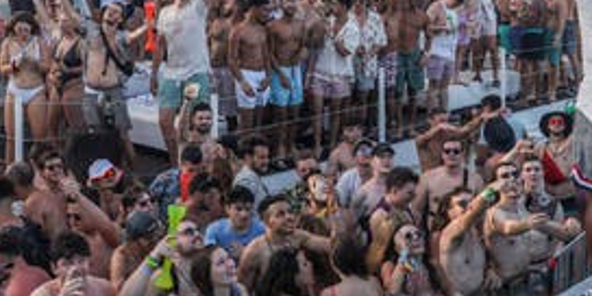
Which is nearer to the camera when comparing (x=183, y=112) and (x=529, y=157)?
(x=529, y=157)

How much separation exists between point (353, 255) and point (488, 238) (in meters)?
1.06

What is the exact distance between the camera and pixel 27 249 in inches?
228

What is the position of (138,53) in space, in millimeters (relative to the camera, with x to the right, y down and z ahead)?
(-1636, -986, 11386)

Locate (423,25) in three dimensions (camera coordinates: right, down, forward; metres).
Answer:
(1.35, -1.30, 11.44)

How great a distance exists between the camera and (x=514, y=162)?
20.7ft

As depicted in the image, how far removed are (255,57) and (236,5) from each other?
1.94 ft

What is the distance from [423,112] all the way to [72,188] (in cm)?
626

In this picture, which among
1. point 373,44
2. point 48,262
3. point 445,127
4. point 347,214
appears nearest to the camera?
point 48,262

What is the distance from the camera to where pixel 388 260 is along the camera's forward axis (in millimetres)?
5875

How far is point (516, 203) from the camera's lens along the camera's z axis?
6052 mm

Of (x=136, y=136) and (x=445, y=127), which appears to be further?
(x=136, y=136)

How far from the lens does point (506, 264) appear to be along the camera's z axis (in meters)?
6.22

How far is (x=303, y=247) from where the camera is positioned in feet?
19.2

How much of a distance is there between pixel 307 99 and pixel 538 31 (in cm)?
365

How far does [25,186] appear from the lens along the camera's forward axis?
7133 mm

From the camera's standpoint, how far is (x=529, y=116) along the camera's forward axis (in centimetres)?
1222

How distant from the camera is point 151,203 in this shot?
6835mm

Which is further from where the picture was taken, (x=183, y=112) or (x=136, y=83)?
(x=136, y=83)

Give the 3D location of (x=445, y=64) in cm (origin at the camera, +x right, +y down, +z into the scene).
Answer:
(162, -91, 1179)

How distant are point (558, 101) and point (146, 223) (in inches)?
327

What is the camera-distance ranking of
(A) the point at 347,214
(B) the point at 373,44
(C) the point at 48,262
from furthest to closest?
(B) the point at 373,44, (A) the point at 347,214, (C) the point at 48,262

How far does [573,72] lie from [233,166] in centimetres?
675
